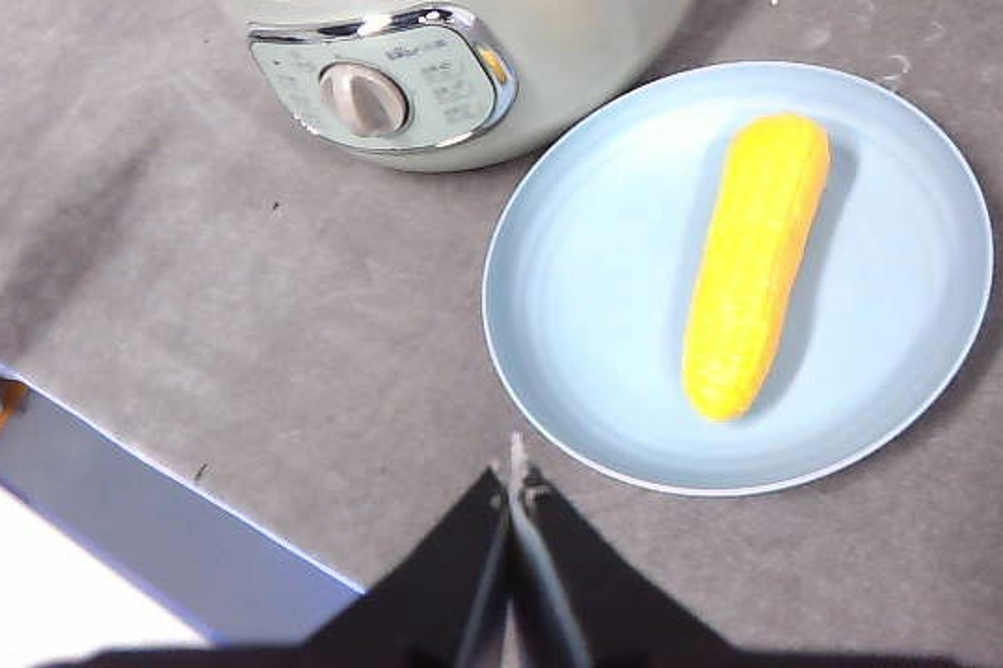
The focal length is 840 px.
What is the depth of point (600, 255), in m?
0.384
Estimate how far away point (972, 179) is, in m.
0.316
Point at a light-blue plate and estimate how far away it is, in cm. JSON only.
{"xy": [600, 237], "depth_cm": 38.9}
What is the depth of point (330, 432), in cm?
39.9
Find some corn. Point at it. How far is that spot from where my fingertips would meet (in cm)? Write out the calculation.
Where the fingertips would meet: at (512, 484), depth ≈ 13.4 cm
Corn: at (778, 159), depth ≈ 33.1 cm
Forward = object depth - fingertip depth = 33.1 - 13.4 = 19.7 cm
Right of the fingertips ≈ 10.5 cm
Down from the fingertips ≈ -9.0 cm
Distance = sqrt(forward^2 + right^2 + down^2) = sqrt(19.7^2 + 10.5^2 + (-9.0)^2) = 24.1 cm
